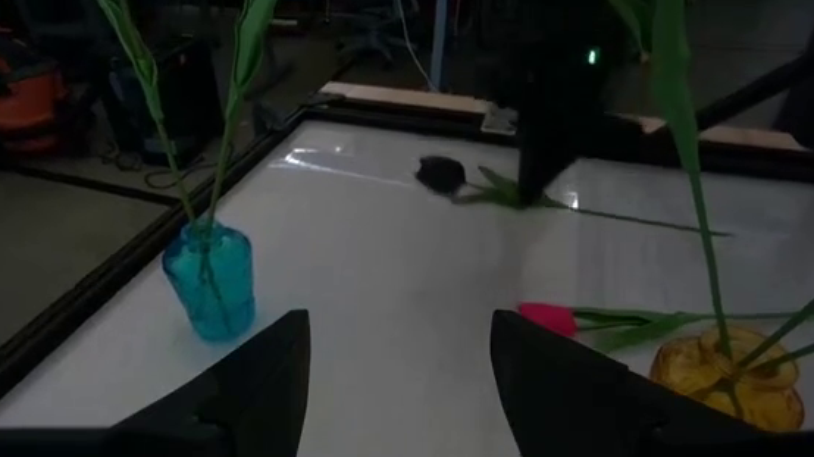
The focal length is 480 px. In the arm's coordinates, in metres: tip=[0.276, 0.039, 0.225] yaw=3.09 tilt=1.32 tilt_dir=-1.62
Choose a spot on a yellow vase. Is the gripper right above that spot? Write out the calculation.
Yellow vase: at (691, 366)
Where the gripper would land: below the image
Offset right in the image ≈ 0.182 m
Offset up in the image ≈ 0.108 m
Image right, in the arm's axes = (cos(yaw), sin(yaw)) = (cos(3.09), sin(3.09)) = (-0.999, 0.052)
Image up, in the arm's axes = (-sin(yaw), cos(yaw)) = (-0.052, -0.999)
Move = offset right × image right + offset up × image up = 0.182 × (-0.999, 0.052) + 0.108 × (-0.052, -0.999) = (-0.187, -0.098) m
Target = tip + move = (0.276, 0.039) + (-0.187, -0.098) = (0.089, -0.059) m
Length of the move = √((-0.187)² + (-0.098)²) = 0.211 m
Lined up (within 0.02 m)? 0.211 ≥ 0.02, so no
